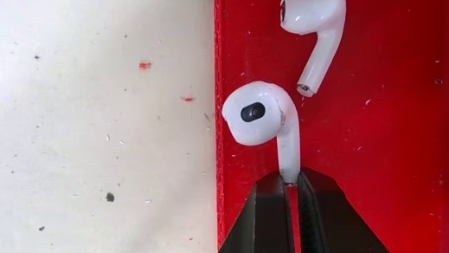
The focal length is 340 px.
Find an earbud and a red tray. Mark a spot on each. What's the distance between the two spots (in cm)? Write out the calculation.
Earbud: pixel (260, 113), depth: about 9.3 cm
Red tray: pixel (413, 119), depth: about 11.7 cm
Offset in the image plane: about 5.2 cm
Depth offset = 11.7 - 9.3 = 2.4 cm
Total distance = sqrt(offset in the image plane^2 + depth offset^2) = sqrt(5.2^2 + 2.4^2) = 5.7 cm
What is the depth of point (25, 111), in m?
0.108
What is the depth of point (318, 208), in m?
0.073
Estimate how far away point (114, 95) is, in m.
0.111
